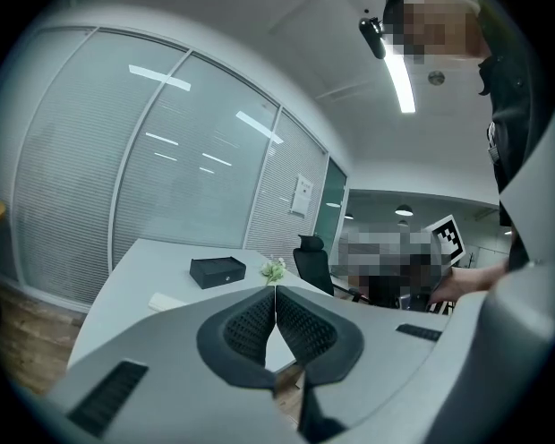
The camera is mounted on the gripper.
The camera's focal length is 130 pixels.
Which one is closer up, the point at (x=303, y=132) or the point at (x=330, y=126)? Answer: the point at (x=303, y=132)
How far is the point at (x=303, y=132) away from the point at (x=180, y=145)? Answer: 1.52 m
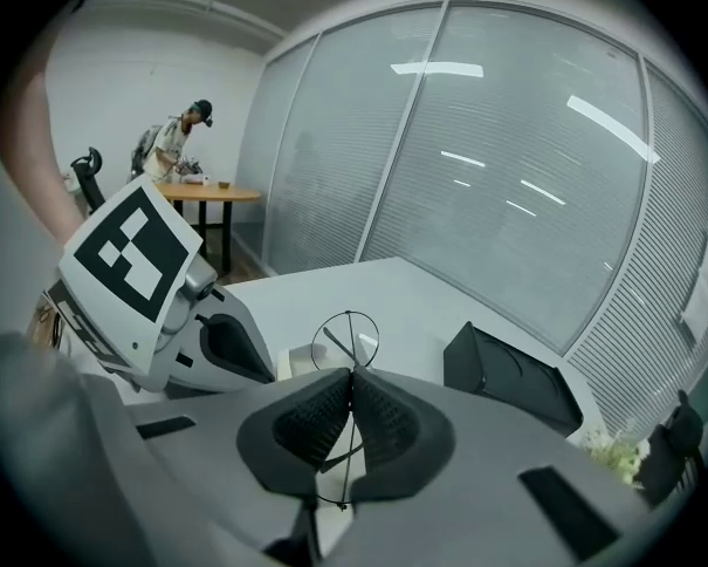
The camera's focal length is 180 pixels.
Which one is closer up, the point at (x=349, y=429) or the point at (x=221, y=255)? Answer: the point at (x=349, y=429)
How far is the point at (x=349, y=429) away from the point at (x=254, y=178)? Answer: 2.09 m
